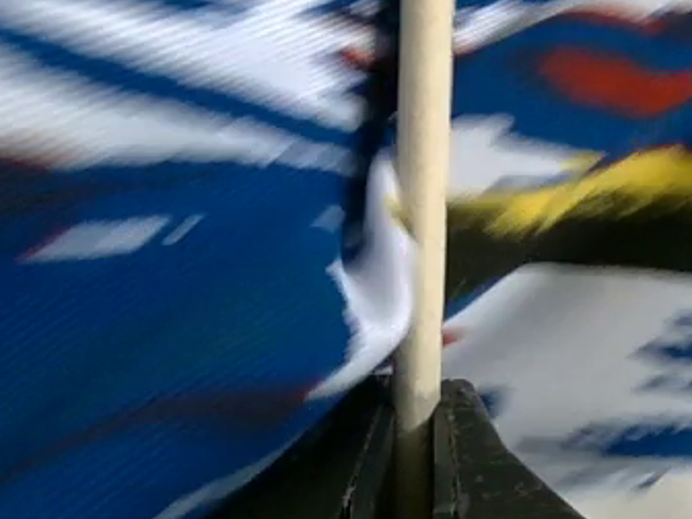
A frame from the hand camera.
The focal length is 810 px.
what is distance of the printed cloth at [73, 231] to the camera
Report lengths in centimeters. Approximately 9.5 centimeters.
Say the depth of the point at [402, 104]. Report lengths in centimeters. I'd say 11.8 centimeters.
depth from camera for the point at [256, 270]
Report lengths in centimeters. It's 10.7 centimeters away.
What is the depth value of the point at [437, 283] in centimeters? Depth: 12.3 centimeters.
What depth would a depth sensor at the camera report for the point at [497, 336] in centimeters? It's 14.9 centimeters away.
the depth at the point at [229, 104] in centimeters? 10.4 centimeters from the camera.
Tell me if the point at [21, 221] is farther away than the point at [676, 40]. no
